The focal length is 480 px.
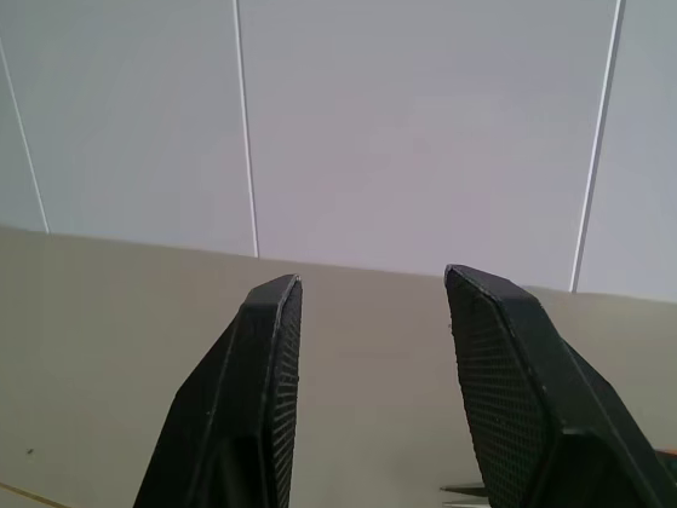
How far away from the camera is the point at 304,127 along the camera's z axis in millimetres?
530

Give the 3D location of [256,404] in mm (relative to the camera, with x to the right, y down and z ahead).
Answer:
(-11, 19, 61)

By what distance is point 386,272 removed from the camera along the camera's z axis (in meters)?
0.551

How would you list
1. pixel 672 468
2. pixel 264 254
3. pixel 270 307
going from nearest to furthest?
pixel 270 307 < pixel 672 468 < pixel 264 254

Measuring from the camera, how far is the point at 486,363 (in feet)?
0.248

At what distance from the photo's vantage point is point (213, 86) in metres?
0.547

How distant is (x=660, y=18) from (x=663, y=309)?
0.256 m

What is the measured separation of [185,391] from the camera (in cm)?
6.4

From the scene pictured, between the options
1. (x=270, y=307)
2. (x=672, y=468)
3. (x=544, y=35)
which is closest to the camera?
(x=270, y=307)

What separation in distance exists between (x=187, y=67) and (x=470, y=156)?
338 mm

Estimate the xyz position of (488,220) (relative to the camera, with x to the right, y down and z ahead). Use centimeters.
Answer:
(15.9, -3.5, 50.7)

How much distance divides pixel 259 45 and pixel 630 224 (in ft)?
1.382

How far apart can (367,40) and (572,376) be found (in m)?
0.475

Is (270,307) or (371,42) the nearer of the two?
(270,307)

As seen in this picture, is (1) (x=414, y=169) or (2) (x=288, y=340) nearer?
(2) (x=288, y=340)

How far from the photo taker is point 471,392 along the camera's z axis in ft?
0.271

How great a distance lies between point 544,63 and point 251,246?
38.3 cm

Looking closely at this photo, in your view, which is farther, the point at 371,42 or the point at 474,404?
the point at 371,42

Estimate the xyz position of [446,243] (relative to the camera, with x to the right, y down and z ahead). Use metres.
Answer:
(0.119, -0.011, 0.529)

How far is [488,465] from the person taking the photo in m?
0.075

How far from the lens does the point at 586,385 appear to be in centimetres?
6.2

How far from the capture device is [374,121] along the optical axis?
19.87 inches
